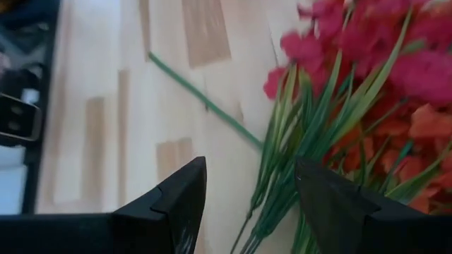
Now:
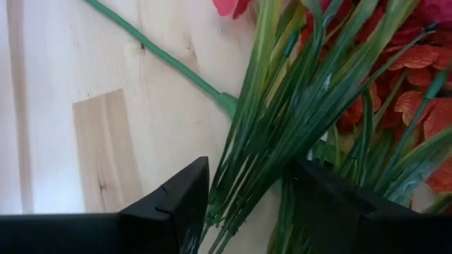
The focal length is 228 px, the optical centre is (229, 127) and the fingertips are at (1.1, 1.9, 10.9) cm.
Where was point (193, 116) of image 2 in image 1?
[240, 158]
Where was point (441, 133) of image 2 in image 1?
[413, 178]
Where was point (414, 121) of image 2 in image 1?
[391, 173]
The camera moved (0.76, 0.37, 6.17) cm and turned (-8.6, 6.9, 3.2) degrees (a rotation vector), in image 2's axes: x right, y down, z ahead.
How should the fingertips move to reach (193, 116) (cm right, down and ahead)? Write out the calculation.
In image 1: (240, 158)
Lens distortion: small
With the camera's turn undone = (240, 158) rotated by (8.6, -6.9, -3.2) degrees = (213, 124)
Disparity in x = 213 - 193 = 20 px
Pixels from centre = 213 - 229 = -16 px
Depth = (focal length * move right - pixels from centre * move ahead) / disparity = (228 * 0.76 - (-16) * 6.17) / 20 = (173.28 - (-98.72)) / 20 = 272 / 20 = 13.6 cm
Right of the camera = (x - centre x) * depth / focal length = (193 - 229) * 13.6 / 228 = -2.1 cm
Down from the camera = (y - centre y) * depth / focal length = (116 - 127) * 13.6 / 228 = -0.7 cm
Offset = (right, down, depth) - fingertips = (-2.1, -0.7, 13.6) - (1.1, 1.9, 10.9) = (-3.2, -2.6, 2.7) cm
Between the fingers? no
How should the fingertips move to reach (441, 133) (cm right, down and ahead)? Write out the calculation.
In image 1: (413, 178)
Lens distortion: small
With the camera's turn undone = (413, 178) rotated by (8.6, -6.9, -3.2) degrees = (370, 132)
Disparity in x = 370 - 441 = -71 px
Pixels from centre = 370 - 229 = 141 px
Depth = (focal length * move right - pixels from centre * move ahead) / disparity = (228 * 0.76 - 141 * 6.17) / (-71) = (173.28 - 869.97) / (-71) = -696.69 / (-71) = 9.8 cm
Right of the camera = (x - centre x) * depth / focal length = (441 - 229) * 9.8 / 228 = 9.1 cm
Down from the camera = (y - centre y) * depth / focal length = (133 - 127) * 9.8 / 228 = 0.3 cm
Offset = (right, down, depth) - fingertips = (9.1, 0.3, 9.8) - (1.1, 1.9, 10.9) = (8.0, -1.6, -1.1) cm
Between the fingers? no
